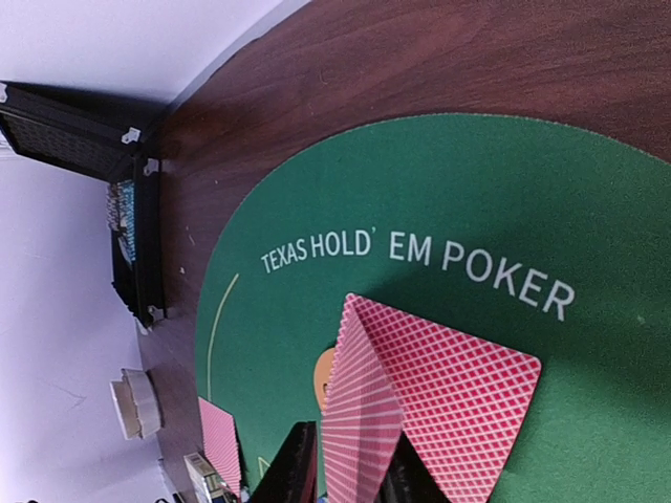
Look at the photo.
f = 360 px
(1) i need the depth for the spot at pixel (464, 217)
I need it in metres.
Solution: 0.113 m
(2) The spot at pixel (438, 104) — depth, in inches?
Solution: 4.7 in
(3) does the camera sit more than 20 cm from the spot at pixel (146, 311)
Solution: yes
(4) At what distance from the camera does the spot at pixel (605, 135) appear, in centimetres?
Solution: 7.7 cm
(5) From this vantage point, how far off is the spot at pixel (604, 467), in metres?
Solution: 0.075 m
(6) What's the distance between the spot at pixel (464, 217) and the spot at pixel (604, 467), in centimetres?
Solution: 9.7 cm
